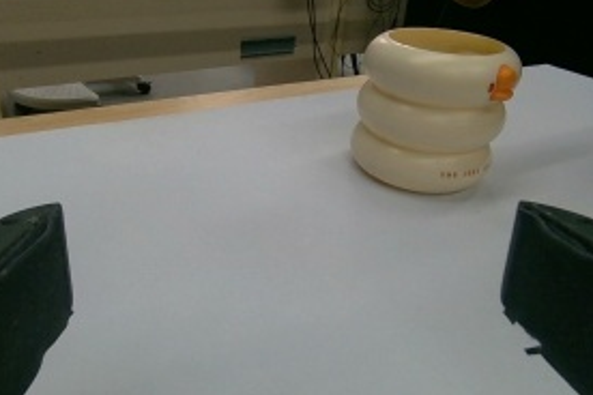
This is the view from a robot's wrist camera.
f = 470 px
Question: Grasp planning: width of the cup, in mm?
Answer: 98 millimetres

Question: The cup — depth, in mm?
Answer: 305 millimetres

